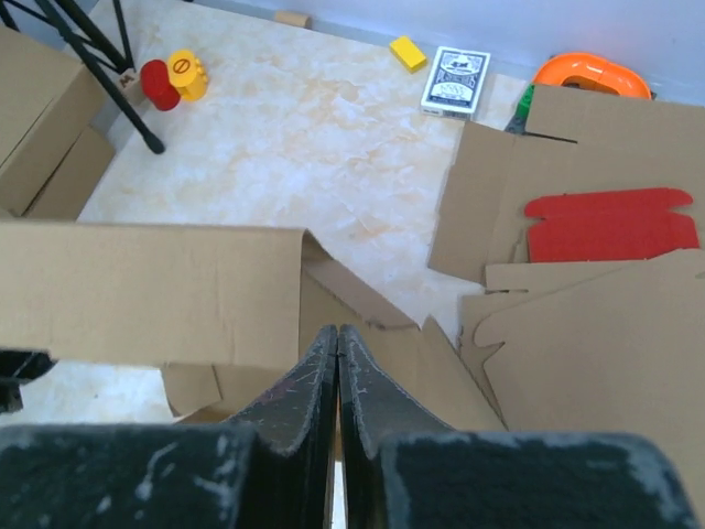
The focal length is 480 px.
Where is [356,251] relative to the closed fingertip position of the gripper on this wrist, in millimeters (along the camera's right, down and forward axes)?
(9, -36, 390)

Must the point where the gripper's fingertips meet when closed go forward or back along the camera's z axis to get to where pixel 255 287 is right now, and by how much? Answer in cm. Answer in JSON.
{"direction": "forward", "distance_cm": 5.5}

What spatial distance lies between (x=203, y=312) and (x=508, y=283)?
13.78 inches

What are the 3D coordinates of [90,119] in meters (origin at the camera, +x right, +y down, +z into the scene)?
(-0.350, -0.194, 0.633)

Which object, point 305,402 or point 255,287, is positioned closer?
point 305,402

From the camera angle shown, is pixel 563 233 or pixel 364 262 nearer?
pixel 563 233

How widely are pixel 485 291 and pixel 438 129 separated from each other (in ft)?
0.70

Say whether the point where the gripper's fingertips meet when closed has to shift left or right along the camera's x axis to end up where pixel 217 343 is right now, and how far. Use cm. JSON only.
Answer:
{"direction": "left", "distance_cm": 5.4}

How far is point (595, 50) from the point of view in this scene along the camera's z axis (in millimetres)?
543

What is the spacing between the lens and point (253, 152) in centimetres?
60.7

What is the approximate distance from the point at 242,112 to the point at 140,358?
48.8cm

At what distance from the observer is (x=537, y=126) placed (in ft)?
1.74

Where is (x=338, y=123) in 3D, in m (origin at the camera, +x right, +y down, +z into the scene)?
(-0.017, -0.177, 0.602)

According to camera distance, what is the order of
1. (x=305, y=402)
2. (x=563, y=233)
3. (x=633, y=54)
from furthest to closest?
(x=633, y=54)
(x=563, y=233)
(x=305, y=402)

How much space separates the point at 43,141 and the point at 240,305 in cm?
46.6

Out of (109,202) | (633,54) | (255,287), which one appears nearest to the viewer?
(255,287)

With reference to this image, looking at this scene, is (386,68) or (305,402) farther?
(386,68)

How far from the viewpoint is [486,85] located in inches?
23.04

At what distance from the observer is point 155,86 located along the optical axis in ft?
2.06

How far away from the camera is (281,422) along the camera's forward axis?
76mm

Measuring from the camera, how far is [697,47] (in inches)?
19.35

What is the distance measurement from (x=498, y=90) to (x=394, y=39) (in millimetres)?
162

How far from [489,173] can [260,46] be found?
0.37 metres

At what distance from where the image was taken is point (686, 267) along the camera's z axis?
453mm

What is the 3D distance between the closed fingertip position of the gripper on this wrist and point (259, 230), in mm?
74

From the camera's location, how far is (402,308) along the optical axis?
0.51 meters

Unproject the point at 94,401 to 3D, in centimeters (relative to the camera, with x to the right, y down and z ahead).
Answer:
(-28.8, 15.3, 52.6)
